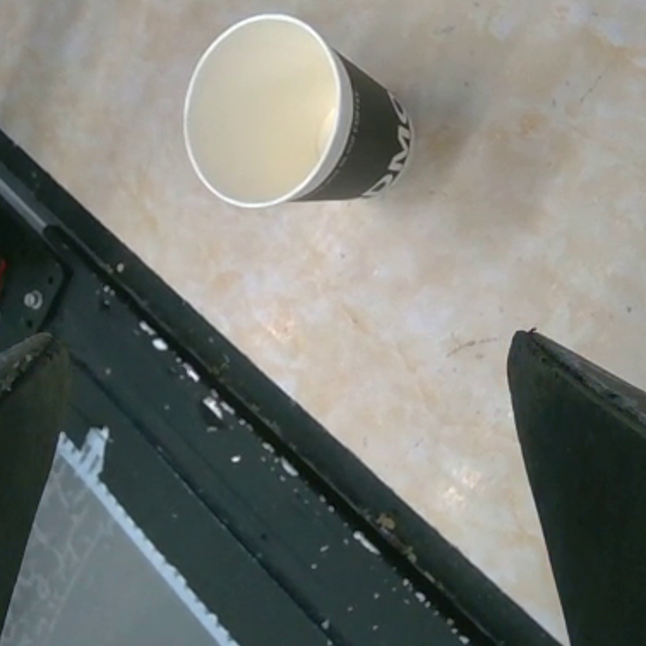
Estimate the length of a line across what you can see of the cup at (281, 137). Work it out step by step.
Physical span ≈ 8.5 cm
Opposite edges: (229, 201), (346, 60)
Apparent span = √((346 - 229)² + (201 - 60)²) = 183 px
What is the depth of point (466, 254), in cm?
39.8
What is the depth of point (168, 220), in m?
0.51
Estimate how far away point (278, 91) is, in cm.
39.3
